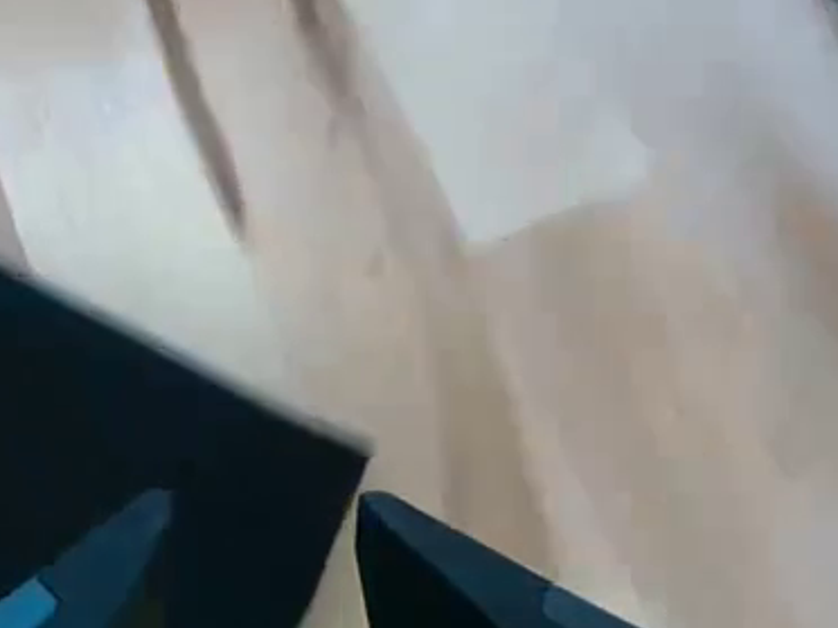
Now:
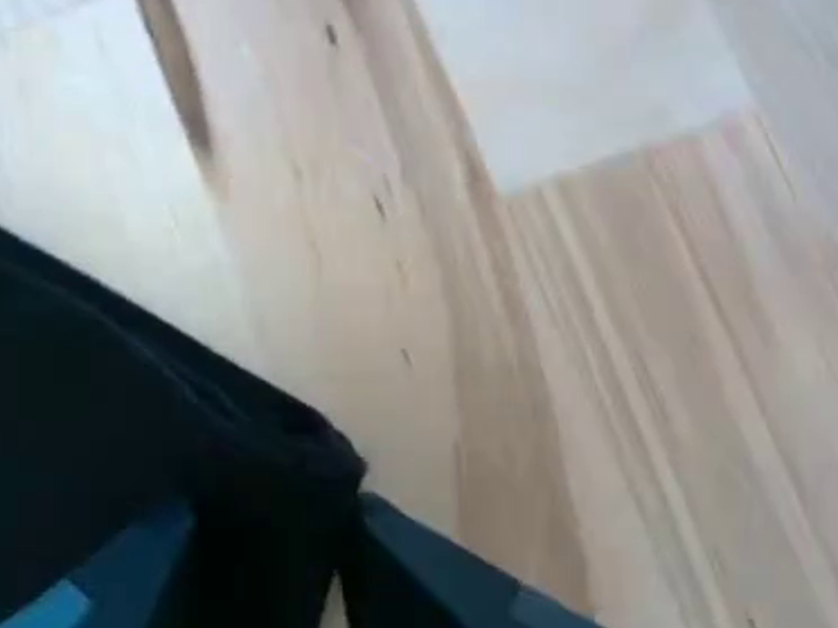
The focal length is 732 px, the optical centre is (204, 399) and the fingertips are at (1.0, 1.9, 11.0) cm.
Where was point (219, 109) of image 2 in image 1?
[247, 189]
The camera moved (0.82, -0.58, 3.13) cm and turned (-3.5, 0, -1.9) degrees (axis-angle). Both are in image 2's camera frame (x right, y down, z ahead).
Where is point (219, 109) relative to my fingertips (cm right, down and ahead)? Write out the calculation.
Same point in image 1: (247, 189)
Lens distortion: small
With the camera's turn undone = (247, 189) rotated by (3.5, 0, 1.9) degrees = (256, 141)
Disparity in x = 256 − 219 = 37 px
Pixels from centre = 256 − 204 = 52 px
Depth = (focal length × move right − pixels from centre × move ahead) ÷ disparity = (732 × 0.82 − 52 × 3.13) ÷ 37 = (600.24 − 162.76) ÷ 37 = 437.48 ÷ 37 = 11.8 cm
Right of the camera = (x − centre x) × depth ÷ focal length = (219 − 204) × 11.8 ÷ 732 = 0.2 cm
Down from the camera = (y − centre y) × depth ÷ focal length = (109 − 399) × 11.8 ÷ 732 = -4.7 cm
From the fingertips = (right, down, depth) − fingertips = (0.2, -4.7, 11.8) − (1.0, 1.9, 11.0) = (-0.8, -6.6, 0.8) cm
Between the fingers? no
